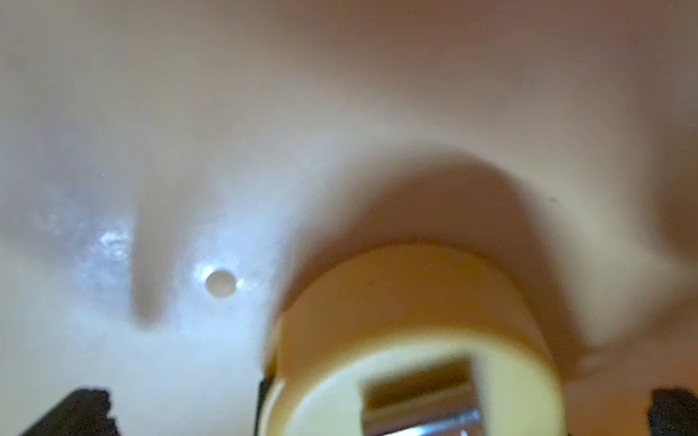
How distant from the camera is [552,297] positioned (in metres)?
0.128

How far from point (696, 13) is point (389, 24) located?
0.058m

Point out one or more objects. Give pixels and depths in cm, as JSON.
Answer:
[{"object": "pale yellow tape measure", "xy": [416, 410], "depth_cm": 11.0}]

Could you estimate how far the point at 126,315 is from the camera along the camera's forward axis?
0.120 m

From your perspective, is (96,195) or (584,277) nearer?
(96,195)

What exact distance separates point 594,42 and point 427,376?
0.218 feet

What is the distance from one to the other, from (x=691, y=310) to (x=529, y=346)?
0.168ft

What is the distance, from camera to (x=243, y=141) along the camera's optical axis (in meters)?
0.102

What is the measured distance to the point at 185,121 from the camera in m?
0.099

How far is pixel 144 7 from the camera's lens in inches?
3.48

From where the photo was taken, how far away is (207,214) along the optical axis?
0.109 m

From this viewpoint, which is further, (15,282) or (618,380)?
(618,380)

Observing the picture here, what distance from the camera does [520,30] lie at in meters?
0.095

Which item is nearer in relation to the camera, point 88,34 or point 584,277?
point 88,34

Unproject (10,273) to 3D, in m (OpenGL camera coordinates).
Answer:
(-0.065, -0.009, -0.112)

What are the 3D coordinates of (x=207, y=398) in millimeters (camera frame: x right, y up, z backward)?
(-31, -36, -133)

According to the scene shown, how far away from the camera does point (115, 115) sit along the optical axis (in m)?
0.098

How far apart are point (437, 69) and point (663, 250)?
0.222 feet
